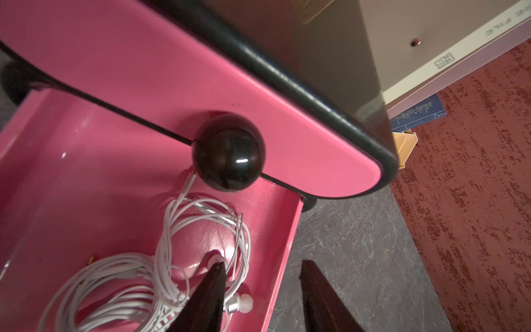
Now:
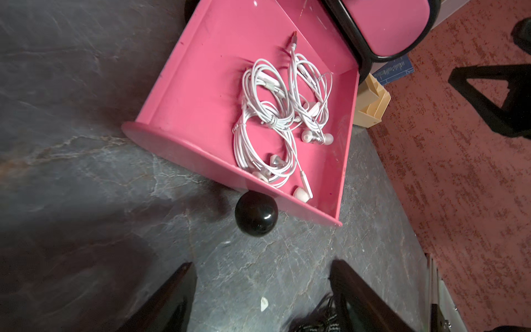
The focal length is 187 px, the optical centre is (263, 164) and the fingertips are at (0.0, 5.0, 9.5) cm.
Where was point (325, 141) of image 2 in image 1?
[242, 309]
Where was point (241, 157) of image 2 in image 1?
out of view
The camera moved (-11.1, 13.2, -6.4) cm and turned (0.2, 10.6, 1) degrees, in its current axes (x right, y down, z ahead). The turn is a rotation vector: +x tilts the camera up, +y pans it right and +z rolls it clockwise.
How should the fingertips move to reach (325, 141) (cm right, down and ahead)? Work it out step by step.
Same point in image 1: (242, 309)
Lens distortion: small
Without the rotation = (242, 309) rotated by (-0.2, -10.6, -1) degrees = (208, 316)
Parallax in y = 316 - 141 = 175 px
Pixels from centre = 316 - 164 = 152 px
Depth = (focal length * move down - pixels from centre * move ahead) / parallax = (187 * 13.2 - 152 * (-6.4)) / 175 = (2468.4 - (-972.8)) / 175 = 3441.2 / 175 = 19.7 cm
Right of the camera = (x - centre x) * depth / focal length = (325 - 263) * 19.7 / 187 = 6.5 cm
Down from the camera = (y - centre y) * depth / focal length = (141 - 164) * 19.7 / 187 = -2.4 cm
Offset = (right, down, depth) - fingertips = (6.5, -2.4, 19.7) - (0.0, 5.0, 9.5) = (6.5, -7.4, 10.2) cm
If I closed now, would that point be between the fingertips? no
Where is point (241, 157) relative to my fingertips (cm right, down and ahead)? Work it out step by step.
Same point in image 1: out of view, so can't triangulate
Depth by eye: about 14.2 cm
Right of the camera = (x - centre x) * depth / focal length = (241 - 263) * 14.2 / 187 = -1.7 cm
Down from the camera = (y - centre y) * depth / focal length = (157 - 164) * 14.2 / 187 = -0.5 cm
Offset = (right, down, depth) - fingertips = (-1.7, -0.5, 14.2) - (0.0, 5.0, 9.5) = (-1.7, -5.5, 4.7) cm
If I closed now, would that point be between the fingertips? no
